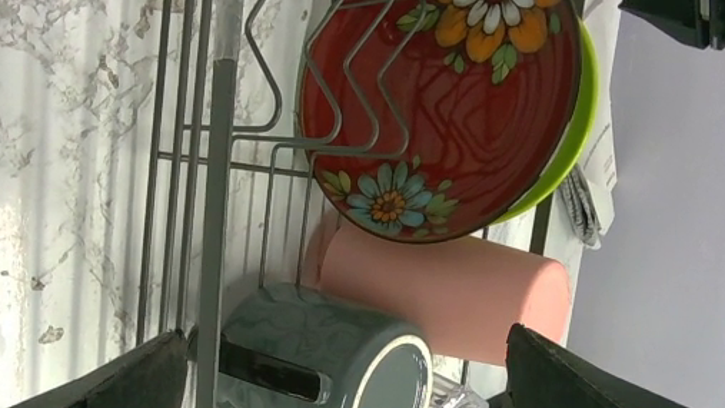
<question>The dark red plate at (444, 85) or the pink cup at (444, 298): which is closer to the fingertips of the gripper?</question>
<answer>the pink cup</answer>
<question>To put the pink cup at (444, 298) where the dark grey mug at (316, 384) is, should it go right or left in the photo?</question>
<answer>left</answer>
<question>The dark grey mug at (316, 384) stays where it is. Does the dark red plate at (444, 85) need to move up or down in the image to get there?</question>
<answer>down</answer>
